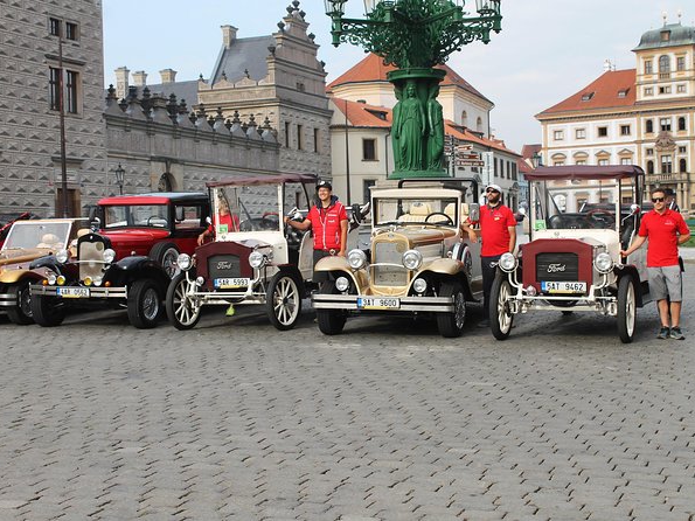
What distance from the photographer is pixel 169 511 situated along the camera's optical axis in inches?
211

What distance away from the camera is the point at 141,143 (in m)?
47.5

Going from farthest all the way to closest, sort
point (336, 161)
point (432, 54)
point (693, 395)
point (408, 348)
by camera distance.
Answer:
point (336, 161) → point (432, 54) → point (408, 348) → point (693, 395)

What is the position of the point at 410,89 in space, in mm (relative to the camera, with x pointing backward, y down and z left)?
(-21747, -3795, -1399)

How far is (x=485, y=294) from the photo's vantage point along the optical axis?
44.2 feet

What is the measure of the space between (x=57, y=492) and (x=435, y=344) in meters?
6.83

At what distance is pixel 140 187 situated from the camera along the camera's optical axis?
4715 centimetres

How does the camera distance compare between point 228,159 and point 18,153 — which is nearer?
point 18,153

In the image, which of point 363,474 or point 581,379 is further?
point 581,379

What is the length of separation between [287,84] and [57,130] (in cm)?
2570

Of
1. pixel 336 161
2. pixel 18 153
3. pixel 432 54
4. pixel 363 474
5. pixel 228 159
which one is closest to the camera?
pixel 363 474

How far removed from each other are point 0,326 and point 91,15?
99.8 ft

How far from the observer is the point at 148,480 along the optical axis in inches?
235

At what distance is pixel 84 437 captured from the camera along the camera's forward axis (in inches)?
282

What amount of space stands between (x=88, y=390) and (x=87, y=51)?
117 feet

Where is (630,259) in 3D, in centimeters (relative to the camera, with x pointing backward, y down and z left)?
(-1276, -1, -368)

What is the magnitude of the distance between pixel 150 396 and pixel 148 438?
169cm

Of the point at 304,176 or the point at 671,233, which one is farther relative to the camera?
the point at 304,176

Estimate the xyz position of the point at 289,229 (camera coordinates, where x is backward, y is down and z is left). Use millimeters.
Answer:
(-14674, -463, 874)

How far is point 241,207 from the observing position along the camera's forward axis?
15113mm

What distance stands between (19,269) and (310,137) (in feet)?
172

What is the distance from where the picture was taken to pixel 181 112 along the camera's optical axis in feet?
171

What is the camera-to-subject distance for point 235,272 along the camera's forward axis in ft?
44.9
